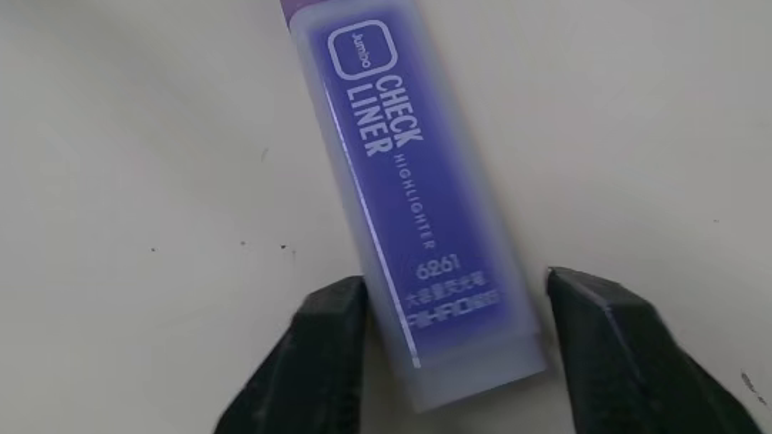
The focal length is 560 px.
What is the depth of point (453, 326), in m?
0.093
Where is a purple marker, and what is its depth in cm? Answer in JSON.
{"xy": [444, 280], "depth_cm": 9.3}
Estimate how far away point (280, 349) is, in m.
0.073
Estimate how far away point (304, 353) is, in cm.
7.2
